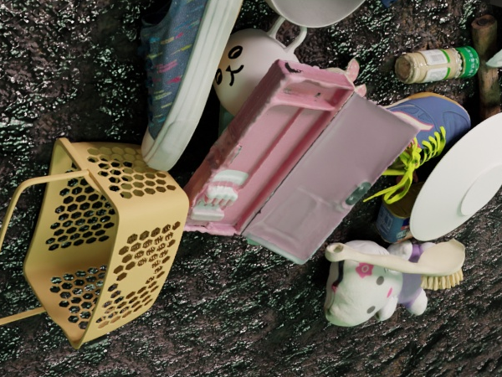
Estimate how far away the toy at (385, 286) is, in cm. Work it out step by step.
Endpoints: (324, 299), (427, 298)
Actual size ≈ 15.3 cm
Apparent size = √((427 - 324)² + (299 - 298)²) = 103 px
Focal length ≈ 770 px
Distance from the camera = focal length · actual size / apparent size = 770 · 15.3 / 103 = 114.4 cm
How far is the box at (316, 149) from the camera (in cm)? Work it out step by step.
Endpoints: (357, 61), (210, 233)
Actual size ≈ 23.5 cm
Apparent size = √((357 - 210)² + (233 - 61)²) = 226 px
Distance from the camera = focal length · actual size / apparent size = 770 · 23.5 / 226 = 80.1 cm
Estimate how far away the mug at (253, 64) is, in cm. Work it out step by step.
Endpoints: (219, 103), (306, 28)
Actual size ≈ 11.7 cm
Apparent size = √((306 - 219)² + (103 - 28)²) = 115 px
Distance from the camera = focal length · actual size / apparent size = 770 · 11.7 / 115 = 78.3 cm
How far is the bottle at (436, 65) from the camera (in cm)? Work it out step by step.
Endpoints: (394, 70), (479, 60)
Actual size ≈ 10.6 cm
Apparent size = √((479 - 394)² + (70 - 60)²) = 86 px
Distance from the camera = focal length · actual size / apparent size = 770 · 10.6 / 86 = 94.9 cm
